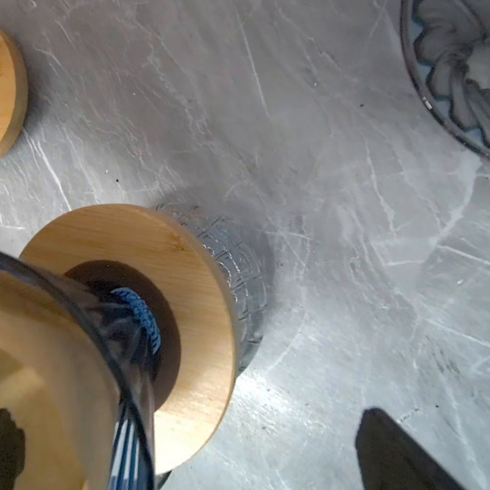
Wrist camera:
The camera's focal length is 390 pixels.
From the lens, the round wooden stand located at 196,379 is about 14.1 cm away.
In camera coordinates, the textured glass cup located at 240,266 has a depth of 24.2 cm.
